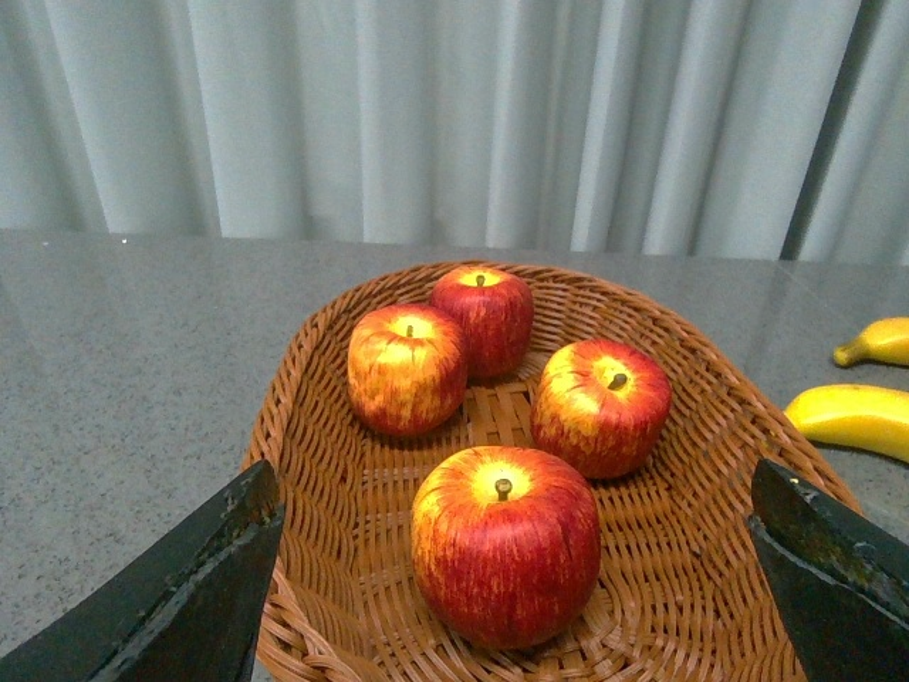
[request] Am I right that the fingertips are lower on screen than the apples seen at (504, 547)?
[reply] no
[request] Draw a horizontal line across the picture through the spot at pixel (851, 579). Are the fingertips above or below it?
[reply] above
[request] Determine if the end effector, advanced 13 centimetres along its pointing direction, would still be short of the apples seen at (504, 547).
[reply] no
